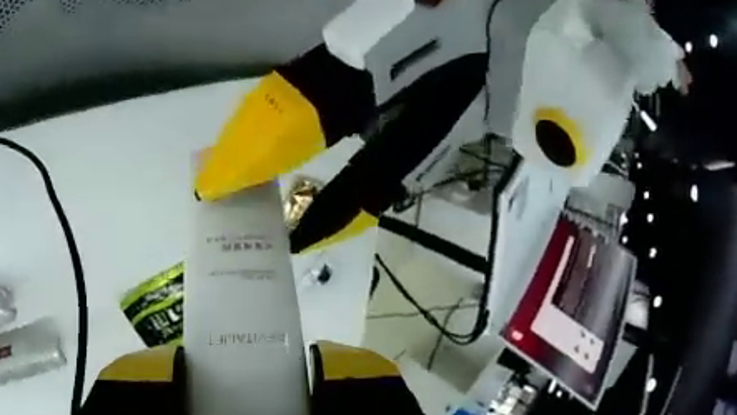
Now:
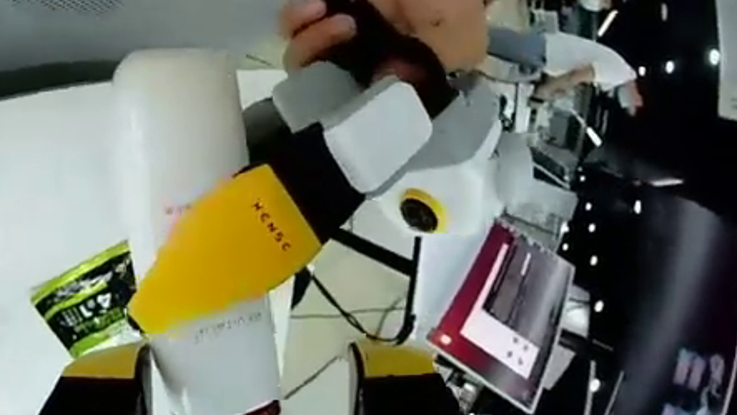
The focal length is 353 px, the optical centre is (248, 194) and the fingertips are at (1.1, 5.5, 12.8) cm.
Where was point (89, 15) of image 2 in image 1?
[151, 17]
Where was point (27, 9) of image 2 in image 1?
[89, 10]
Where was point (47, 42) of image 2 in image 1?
[113, 48]
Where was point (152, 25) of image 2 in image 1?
[216, 26]
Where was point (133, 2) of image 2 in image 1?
[198, 3]
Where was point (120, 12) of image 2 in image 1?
[182, 12]
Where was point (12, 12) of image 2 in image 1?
[74, 14]
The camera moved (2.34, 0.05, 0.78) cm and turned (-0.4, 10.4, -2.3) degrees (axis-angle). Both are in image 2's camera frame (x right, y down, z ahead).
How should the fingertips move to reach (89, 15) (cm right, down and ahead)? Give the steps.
Same point in image 1: (151, 17)
Lens distortion: too large to triangulate
Estimated depth ≈ 20.5 cm
Right of the camera ≈ -11.2 cm
Down from the camera ≈ -12.4 cm
Offset = (right, down, depth) − fingertips = (-11.2, -12.4, 20.5) − (1.1, 5.5, 12.8) = (-12.3, -17.9, 7.7) cm
Would the fingertips close on that exact spot? no
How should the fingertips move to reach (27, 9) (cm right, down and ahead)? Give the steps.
Same point in image 1: (89, 10)
Lens distortion: too large to triangulate
Estimated depth ≈ 17.5 cm
Right of the camera ≈ -14.6 cm
Down from the camera ≈ -12.2 cm
Offset = (right, down, depth) − fingertips = (-14.6, -12.2, 17.5) − (1.1, 5.5, 12.8) = (-15.7, -17.7, 4.7) cm
Would the fingertips close on that exact spot? no
